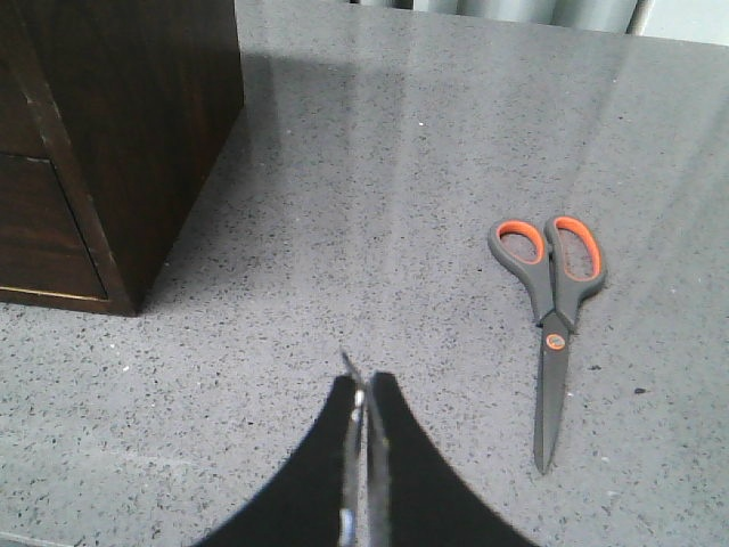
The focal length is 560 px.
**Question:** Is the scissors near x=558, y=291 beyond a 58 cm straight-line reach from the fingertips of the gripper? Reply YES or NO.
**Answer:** NO

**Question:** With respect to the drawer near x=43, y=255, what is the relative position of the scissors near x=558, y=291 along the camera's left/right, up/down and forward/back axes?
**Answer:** right 29.9 cm; down 2.2 cm; forward 5.8 cm

